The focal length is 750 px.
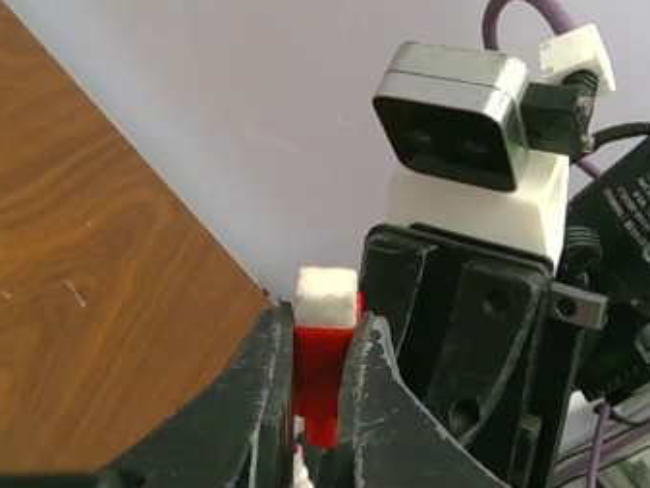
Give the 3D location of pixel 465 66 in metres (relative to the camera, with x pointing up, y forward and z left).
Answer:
(0.050, 0.210, -0.040)

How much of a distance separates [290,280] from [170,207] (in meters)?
0.172

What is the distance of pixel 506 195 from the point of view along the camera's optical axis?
229 millimetres

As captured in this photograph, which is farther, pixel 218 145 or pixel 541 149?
pixel 218 145

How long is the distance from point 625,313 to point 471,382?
0.486 ft

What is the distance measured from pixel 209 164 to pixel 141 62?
12.9cm

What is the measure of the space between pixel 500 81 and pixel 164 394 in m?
0.445

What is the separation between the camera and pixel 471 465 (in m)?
0.080

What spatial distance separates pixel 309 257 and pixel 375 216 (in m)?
0.090

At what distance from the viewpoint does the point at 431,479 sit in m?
0.075

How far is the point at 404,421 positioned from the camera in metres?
0.092

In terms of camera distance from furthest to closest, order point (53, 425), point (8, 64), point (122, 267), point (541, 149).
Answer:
point (8, 64), point (122, 267), point (53, 425), point (541, 149)

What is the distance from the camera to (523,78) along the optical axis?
206mm

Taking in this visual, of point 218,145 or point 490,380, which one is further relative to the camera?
point 218,145

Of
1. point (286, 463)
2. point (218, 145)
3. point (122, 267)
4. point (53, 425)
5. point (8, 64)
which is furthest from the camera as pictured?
point (218, 145)

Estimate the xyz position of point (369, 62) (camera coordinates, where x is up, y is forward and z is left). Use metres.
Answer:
(0.184, 0.754, -0.045)

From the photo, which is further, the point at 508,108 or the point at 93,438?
the point at 93,438

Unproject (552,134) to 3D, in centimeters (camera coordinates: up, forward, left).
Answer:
(3.2, 21.3, -6.6)

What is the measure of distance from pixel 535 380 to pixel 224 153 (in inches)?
24.57

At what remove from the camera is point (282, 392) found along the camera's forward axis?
0.361ft

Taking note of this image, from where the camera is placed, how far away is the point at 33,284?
21.31 inches

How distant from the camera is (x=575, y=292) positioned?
0.726 feet

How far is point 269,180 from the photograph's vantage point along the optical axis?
821 millimetres
